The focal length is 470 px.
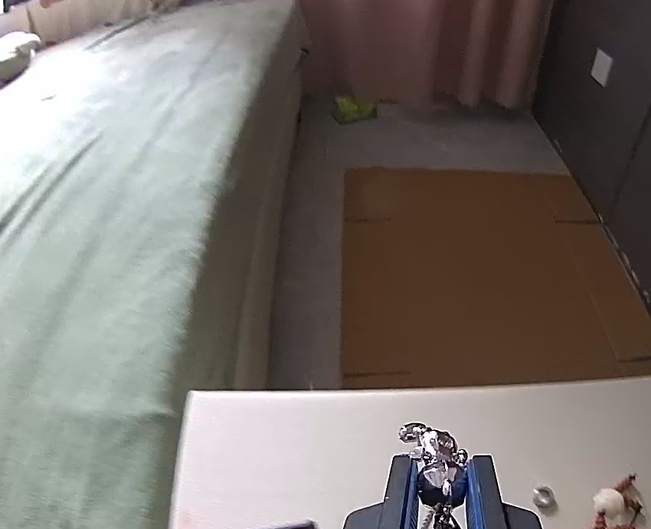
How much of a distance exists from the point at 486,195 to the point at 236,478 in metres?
1.10

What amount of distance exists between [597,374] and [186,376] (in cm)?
76.0

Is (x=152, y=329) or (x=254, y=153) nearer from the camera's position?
(x=152, y=329)

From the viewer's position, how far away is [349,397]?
0.31 metres

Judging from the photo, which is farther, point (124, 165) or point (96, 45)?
point (96, 45)

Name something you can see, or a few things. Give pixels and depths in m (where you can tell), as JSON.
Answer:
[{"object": "silver chain", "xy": [436, 456]}, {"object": "white table", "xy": [298, 451], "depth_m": 0.282}]

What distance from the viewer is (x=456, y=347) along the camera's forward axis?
86.1cm

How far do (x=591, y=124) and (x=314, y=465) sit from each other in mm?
1241

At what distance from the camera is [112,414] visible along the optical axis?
1.028ft

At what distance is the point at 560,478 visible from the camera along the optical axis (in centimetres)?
24.7

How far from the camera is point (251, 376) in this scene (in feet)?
2.01

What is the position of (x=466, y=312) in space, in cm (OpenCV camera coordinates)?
(28.5, 9.5, 92.0)

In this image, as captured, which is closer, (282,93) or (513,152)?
(282,93)

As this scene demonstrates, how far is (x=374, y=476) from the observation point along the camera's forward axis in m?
0.27

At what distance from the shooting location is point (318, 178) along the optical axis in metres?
1.31

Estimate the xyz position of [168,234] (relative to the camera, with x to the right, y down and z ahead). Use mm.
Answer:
(-161, -35, 466)

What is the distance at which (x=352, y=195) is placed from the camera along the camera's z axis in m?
1.24

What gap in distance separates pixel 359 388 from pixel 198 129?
510mm
